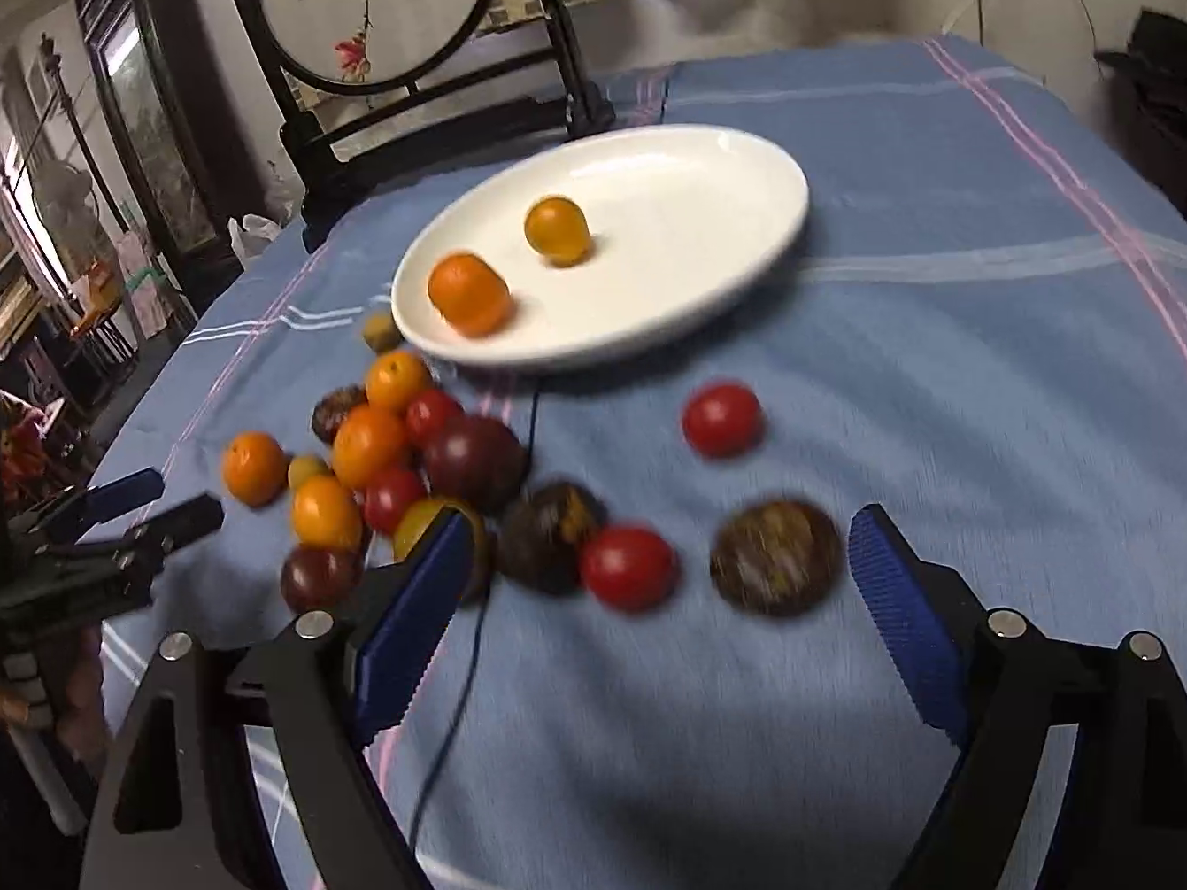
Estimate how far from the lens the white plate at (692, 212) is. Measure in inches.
13.3
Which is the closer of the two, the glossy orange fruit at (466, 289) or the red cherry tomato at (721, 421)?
red cherry tomato
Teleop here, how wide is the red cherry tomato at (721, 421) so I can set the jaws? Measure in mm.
30
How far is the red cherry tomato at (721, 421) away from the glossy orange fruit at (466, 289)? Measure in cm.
15.7
